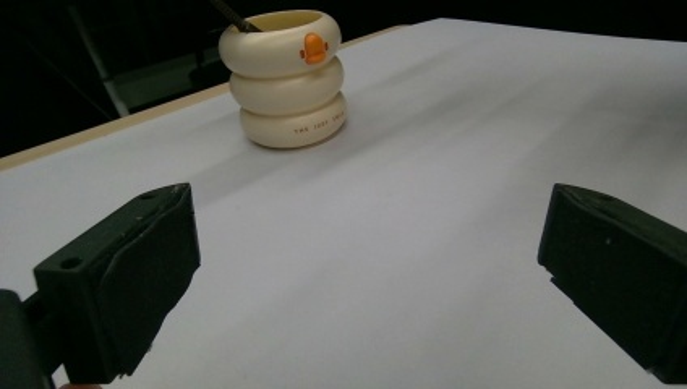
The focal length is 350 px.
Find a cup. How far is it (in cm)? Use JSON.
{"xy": [282, 62], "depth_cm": 26.9}
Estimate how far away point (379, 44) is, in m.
0.577
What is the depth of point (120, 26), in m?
1.413
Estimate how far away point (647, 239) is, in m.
0.066
